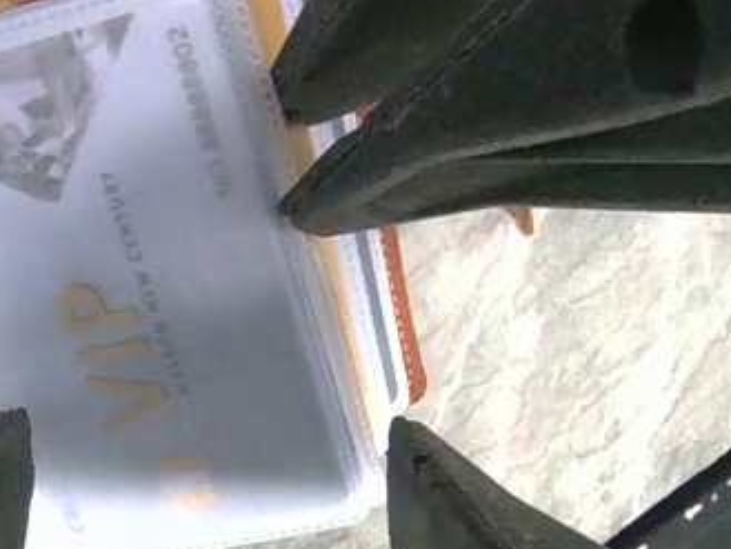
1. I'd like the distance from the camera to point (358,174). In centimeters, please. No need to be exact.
12 cm
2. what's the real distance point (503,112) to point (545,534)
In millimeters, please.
42 mm
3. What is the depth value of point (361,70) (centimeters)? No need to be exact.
13 cm
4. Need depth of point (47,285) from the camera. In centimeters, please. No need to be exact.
13 cm
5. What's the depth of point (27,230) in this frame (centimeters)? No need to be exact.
13 cm
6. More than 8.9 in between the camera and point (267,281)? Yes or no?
No
